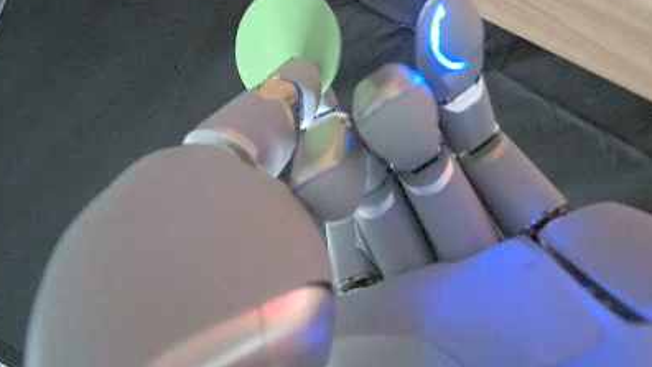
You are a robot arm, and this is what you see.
Prompt: depth of pixel <30, 9>
Response: 0.691 meters.

Prompt: Are the camera and pixel <509, 22> less than 0.2 meters apart? Return a boolean.
Response: False

Prompt: Can you tell how far pixel <547, 69> is from the camera?
Response: 0.501 meters.

Prompt: Is pixel <176, 45> at less than 1.3 meters from the camera? Return a boolean.
Response: True

Prompt: In this picture, how far from the camera is pixel <17, 325>?
Response: 0.674 meters.

